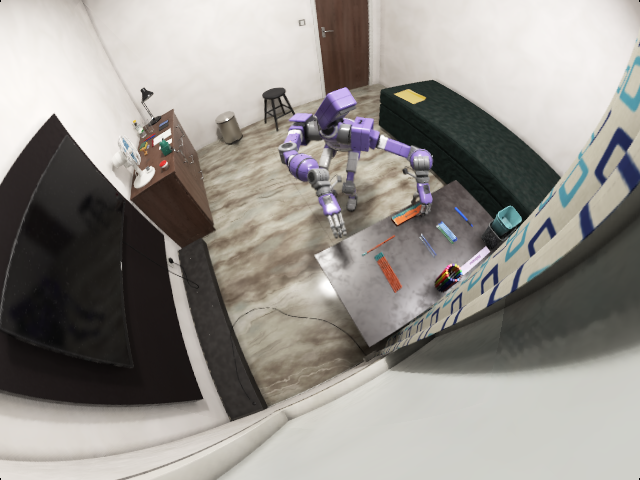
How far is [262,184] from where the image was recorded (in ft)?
7.54

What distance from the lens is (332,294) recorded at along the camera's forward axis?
168.9 centimetres

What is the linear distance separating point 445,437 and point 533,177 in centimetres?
221.3

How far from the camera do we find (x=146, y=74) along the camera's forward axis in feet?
5.48

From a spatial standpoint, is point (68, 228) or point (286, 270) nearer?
point (68, 228)

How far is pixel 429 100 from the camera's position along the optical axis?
198.0 centimetres

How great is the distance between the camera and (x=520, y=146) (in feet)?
5.21

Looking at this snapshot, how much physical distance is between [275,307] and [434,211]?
4.069 feet

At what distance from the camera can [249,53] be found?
2.11 meters

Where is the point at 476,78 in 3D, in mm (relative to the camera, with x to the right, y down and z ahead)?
(1651, -1704, 1750)

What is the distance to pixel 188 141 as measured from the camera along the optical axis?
2334 mm

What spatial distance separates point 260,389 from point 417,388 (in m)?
1.44

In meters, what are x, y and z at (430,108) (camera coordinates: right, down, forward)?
(1.059, -1.261, 1.898)

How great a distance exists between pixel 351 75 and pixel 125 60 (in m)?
2.98

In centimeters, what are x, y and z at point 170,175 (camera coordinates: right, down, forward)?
(-104.5, -45.1, 141.6)

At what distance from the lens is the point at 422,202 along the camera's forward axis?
97.6 cm

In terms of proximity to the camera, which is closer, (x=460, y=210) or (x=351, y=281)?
(x=351, y=281)

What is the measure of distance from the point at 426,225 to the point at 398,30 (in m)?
2.98

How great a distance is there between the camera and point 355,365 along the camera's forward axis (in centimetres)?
141.5

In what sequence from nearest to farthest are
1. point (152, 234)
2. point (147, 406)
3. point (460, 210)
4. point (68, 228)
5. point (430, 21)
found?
point (68, 228)
point (147, 406)
point (460, 210)
point (152, 234)
point (430, 21)

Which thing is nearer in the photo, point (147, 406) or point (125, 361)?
point (125, 361)

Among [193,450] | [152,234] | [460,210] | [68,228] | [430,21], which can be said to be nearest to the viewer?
[193,450]

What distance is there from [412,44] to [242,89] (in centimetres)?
223.8
